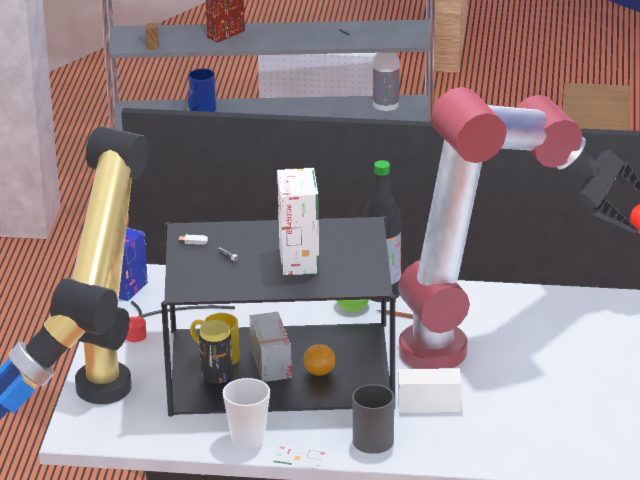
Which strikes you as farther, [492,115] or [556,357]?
[556,357]

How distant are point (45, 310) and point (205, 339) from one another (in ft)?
5.789

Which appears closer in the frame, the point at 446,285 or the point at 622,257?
the point at 446,285

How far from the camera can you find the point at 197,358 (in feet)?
14.573

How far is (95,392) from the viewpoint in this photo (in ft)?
14.137

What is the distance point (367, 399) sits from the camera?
4209mm

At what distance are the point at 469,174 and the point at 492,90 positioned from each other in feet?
9.253

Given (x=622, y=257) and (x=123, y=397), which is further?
(x=622, y=257)

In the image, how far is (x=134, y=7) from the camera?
7333 mm

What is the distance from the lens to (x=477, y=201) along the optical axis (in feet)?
15.984

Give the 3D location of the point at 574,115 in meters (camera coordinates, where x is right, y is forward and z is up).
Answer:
(0.701, 6.274, 0.343)

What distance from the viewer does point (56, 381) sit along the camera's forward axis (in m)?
5.729

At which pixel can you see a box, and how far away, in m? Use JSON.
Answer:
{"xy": [298, 221], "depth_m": 4.176}

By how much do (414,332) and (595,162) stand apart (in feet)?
1.589

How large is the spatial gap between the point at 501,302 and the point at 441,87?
2.500 meters

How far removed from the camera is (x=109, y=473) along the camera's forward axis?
212.82 inches

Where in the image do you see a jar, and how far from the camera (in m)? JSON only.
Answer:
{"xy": [215, 352], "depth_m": 4.321}

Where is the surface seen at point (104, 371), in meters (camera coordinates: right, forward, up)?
(-0.408, 4.311, -0.249)

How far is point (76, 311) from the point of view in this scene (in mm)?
3910
